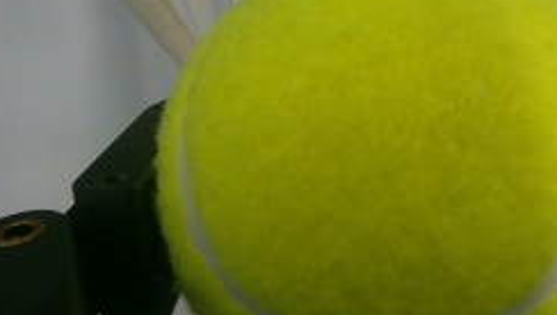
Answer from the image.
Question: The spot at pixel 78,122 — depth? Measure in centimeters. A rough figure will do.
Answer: approx. 27 centimeters

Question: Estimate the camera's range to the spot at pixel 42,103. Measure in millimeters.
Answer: approx. 276 millimeters

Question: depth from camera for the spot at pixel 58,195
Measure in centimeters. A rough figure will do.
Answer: approx. 26 centimeters

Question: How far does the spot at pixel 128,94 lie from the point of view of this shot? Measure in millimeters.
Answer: approx. 265 millimeters

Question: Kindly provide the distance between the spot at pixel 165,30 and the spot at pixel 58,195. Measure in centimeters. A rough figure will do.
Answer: approx. 15 centimeters

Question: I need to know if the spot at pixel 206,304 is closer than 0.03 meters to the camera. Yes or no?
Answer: no

